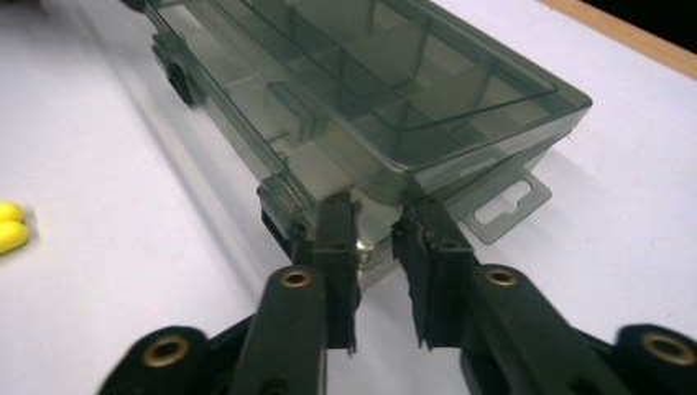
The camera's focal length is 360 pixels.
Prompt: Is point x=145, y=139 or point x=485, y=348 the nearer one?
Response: point x=485, y=348

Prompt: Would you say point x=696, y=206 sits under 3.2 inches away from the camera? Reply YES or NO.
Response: NO

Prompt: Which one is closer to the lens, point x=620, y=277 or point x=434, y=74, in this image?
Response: point x=620, y=277

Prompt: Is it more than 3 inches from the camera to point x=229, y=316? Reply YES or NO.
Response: YES

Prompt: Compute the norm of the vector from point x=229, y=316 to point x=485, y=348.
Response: approx. 4.0 inches

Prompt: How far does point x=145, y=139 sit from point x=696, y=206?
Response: approx. 11.6 inches

